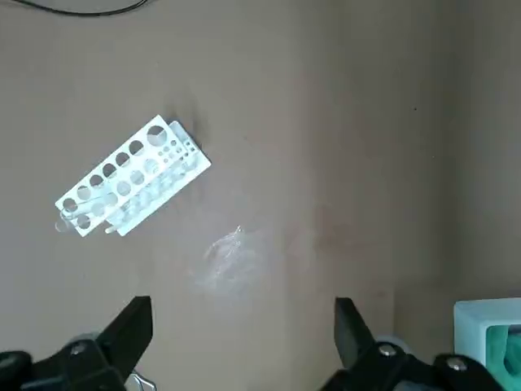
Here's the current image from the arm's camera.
[request] Find the left/right offset of the white rack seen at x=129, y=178 relative to the tips of the gripper. [centimetres] Return JSON. Count right as positive.
[reply] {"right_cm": -20.0}
[request] In the wrist image, what vertical offset does the white rack have from the end effector's pointing axis, in centimetres? Return JSON. Count down as positive.
[reply] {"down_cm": -4.1}
